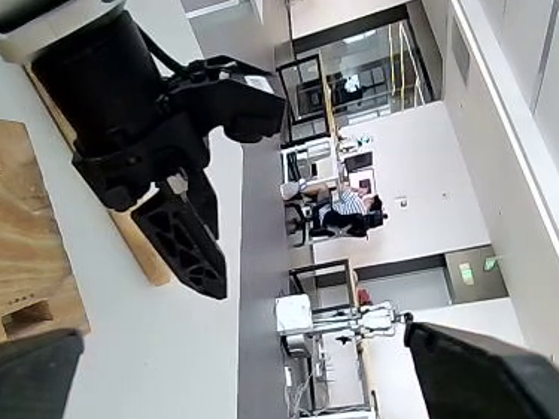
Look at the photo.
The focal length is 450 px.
| depth of the surface at (103, 197) (inches) | 8 |
| the surface at (191, 284) depth from viewpoint (inches) | 10 |
| shallower of the surface at (531, 383) and the surface at (103, 248) | surface at (531, 383) |
| lens-to-surface at (143, 72) distance (inches) | 8 |
| est. distance the surface at (531, 383) to the surface at (103, 248) (inches) | 13 |
